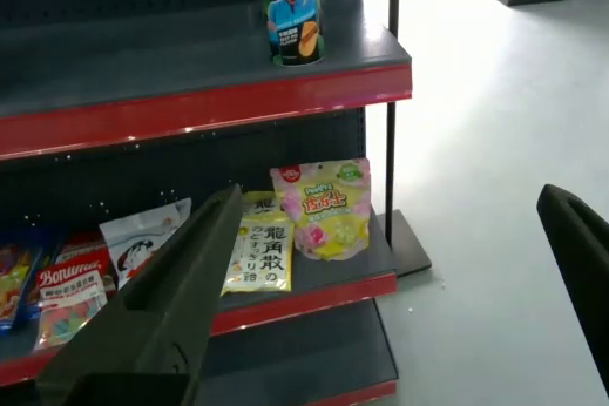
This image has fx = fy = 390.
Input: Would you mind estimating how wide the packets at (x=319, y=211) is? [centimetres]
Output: Width-wise, the packets at (x=319, y=211) comes in at 14.9 cm.
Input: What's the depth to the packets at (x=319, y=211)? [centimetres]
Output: Along the camera's viewing axis, the packets at (x=319, y=211) is 70.1 cm out.
